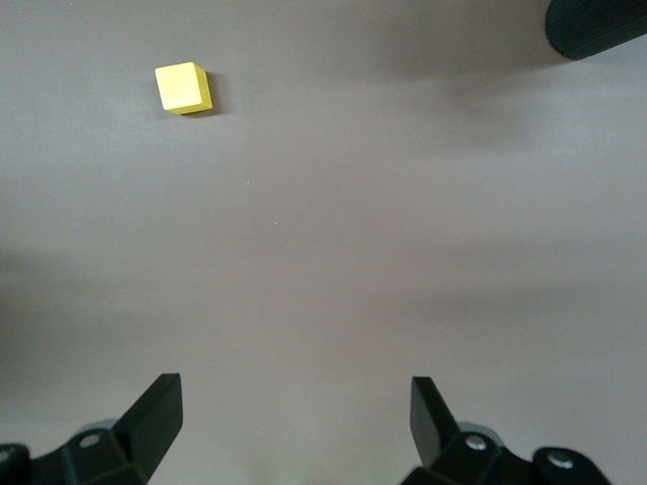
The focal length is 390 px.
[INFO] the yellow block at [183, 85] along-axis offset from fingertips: 34 cm
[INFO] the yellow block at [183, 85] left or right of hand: left
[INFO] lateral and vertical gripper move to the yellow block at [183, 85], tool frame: left by 16 cm, up by 22 cm
